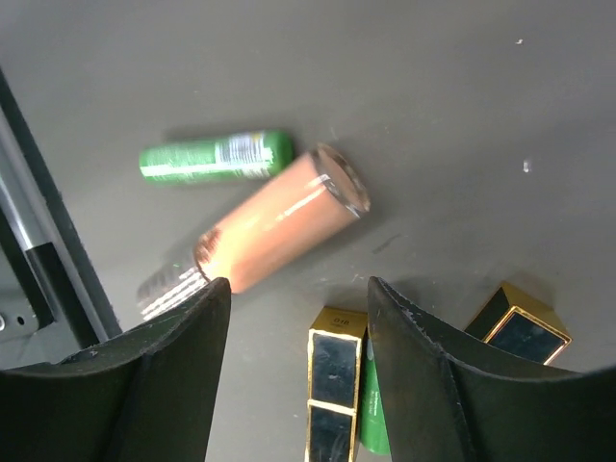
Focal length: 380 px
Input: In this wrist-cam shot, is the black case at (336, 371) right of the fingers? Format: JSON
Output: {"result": true}
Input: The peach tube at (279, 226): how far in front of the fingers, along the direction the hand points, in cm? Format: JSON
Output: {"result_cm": 1.5}
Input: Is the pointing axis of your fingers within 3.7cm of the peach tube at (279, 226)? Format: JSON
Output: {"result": true}
